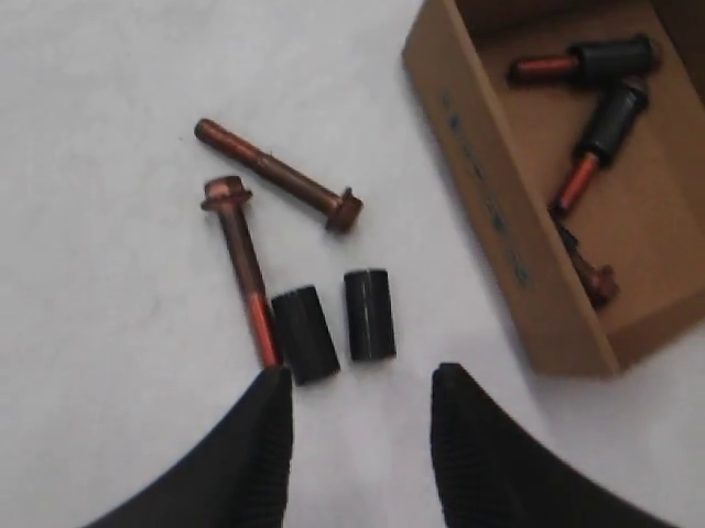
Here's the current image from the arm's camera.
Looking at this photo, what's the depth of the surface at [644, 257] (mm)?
about 251 millimetres
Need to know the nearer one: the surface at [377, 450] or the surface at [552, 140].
the surface at [377, 450]
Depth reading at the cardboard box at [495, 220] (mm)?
about 216 millimetres
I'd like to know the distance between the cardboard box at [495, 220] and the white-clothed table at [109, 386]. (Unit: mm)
about 159 millimetres
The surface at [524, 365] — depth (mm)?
about 232 millimetres
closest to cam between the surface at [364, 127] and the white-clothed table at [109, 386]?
the white-clothed table at [109, 386]
